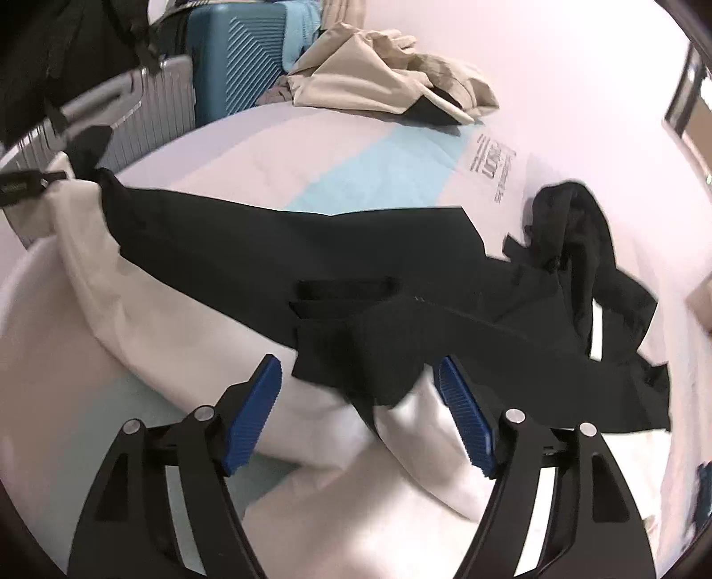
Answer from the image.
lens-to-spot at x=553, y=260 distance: 283 millimetres
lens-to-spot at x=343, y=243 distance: 229 millimetres
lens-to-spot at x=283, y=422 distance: 144 millimetres
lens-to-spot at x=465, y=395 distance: 85 millimetres
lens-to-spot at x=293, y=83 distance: 490 millimetres
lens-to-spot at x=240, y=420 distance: 71 millimetres
